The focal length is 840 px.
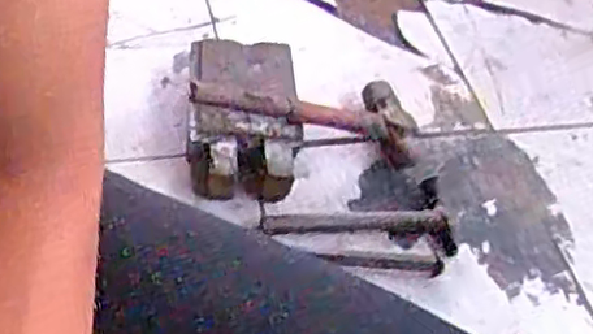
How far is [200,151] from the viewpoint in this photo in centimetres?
89.3

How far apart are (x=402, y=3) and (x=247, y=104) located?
363mm

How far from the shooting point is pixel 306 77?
1.01 metres

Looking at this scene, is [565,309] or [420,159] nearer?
[565,309]

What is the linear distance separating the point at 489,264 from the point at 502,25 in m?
0.37

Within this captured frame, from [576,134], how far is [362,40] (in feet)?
0.94

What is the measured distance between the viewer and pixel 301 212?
904mm

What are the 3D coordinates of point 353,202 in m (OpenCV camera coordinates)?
(0.061, 0.038, 0.937)

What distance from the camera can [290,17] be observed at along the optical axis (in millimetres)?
1127

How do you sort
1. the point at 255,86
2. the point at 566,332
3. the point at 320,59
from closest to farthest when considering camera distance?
the point at 566,332 → the point at 255,86 → the point at 320,59

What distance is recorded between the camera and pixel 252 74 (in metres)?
0.96

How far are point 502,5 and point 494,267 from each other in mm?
407

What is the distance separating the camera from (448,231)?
3.019 feet

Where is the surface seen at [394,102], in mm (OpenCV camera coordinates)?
(115, -77, 1009)

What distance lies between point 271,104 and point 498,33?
0.36 meters

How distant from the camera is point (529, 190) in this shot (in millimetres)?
967

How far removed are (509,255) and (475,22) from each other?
366mm

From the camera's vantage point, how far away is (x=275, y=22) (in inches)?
43.97

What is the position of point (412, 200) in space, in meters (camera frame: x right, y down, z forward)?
(0.127, 0.037, 0.951)

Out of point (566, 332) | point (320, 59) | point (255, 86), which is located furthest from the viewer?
point (320, 59)

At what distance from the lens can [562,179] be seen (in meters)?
1.02

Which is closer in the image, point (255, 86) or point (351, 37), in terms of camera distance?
point (255, 86)

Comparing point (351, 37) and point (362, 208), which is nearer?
point (362, 208)
